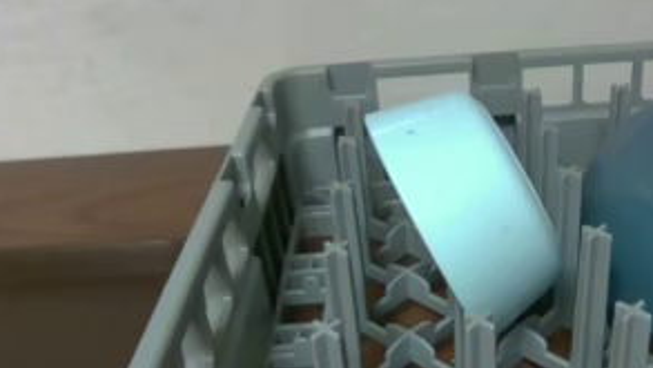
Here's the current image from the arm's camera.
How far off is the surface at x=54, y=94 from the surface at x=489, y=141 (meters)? 0.437 m
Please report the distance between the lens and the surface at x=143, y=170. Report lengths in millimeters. 599 mm
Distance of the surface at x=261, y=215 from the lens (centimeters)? 38.0 cm
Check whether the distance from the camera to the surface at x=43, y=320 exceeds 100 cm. no
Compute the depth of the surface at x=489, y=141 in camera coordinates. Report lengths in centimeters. 29.6 cm
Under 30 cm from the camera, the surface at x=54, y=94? no
